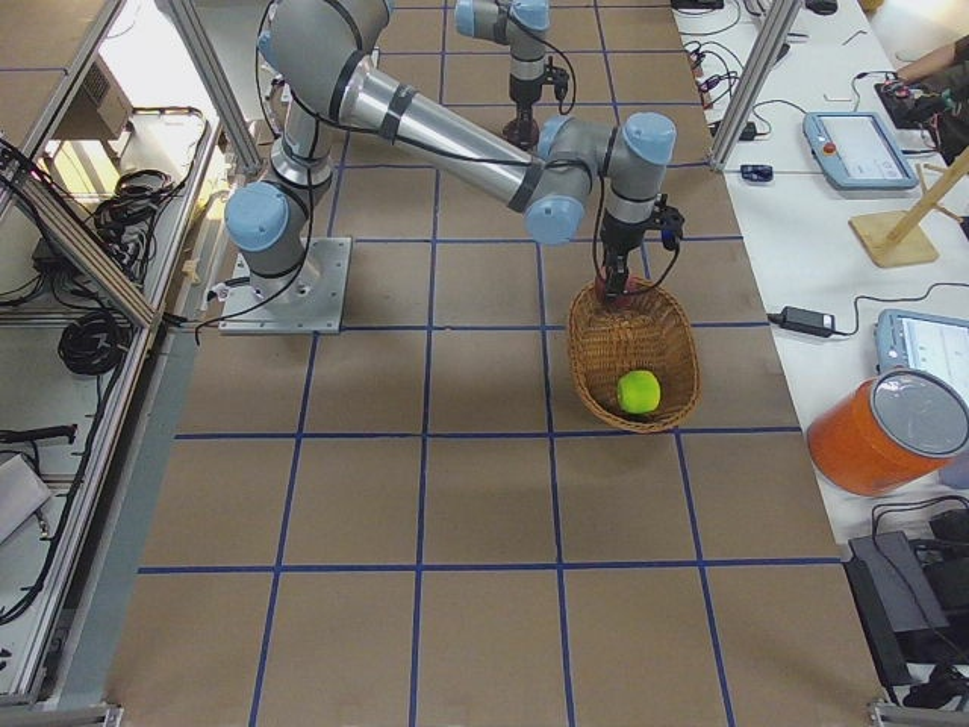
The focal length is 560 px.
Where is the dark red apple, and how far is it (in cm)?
(523, 134), 126.3 cm
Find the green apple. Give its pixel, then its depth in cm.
(639, 391), 100.5 cm
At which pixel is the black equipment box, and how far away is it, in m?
(912, 597), 0.901 m
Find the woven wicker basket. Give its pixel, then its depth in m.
(635, 364), 1.118 m
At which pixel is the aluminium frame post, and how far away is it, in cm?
(775, 32), 110.1 cm
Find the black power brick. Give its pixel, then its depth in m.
(791, 317), 1.264 m
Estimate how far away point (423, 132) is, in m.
0.73
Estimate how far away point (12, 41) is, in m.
1.64
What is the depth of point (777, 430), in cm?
105.9
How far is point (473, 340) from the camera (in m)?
1.17
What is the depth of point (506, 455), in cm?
104.6
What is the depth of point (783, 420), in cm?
107.1
